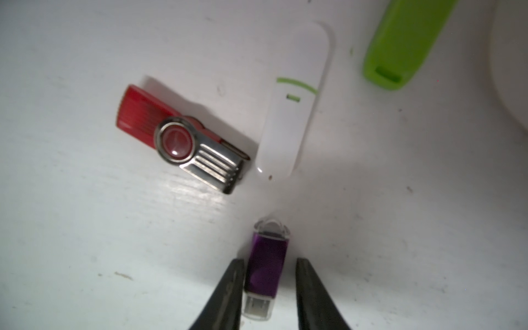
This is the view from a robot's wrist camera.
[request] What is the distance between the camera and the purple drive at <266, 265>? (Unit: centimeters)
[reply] Approx. 8.7cm.
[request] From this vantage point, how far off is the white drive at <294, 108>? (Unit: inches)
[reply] Approx. 2.9in.
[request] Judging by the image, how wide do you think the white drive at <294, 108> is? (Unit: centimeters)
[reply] Approx. 1.7cm.
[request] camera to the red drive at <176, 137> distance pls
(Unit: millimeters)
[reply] Approx. 70mm.
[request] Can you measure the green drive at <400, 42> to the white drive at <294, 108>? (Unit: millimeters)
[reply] Approx. 42mm.
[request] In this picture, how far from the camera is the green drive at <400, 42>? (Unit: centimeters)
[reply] Approx. 6.6cm.
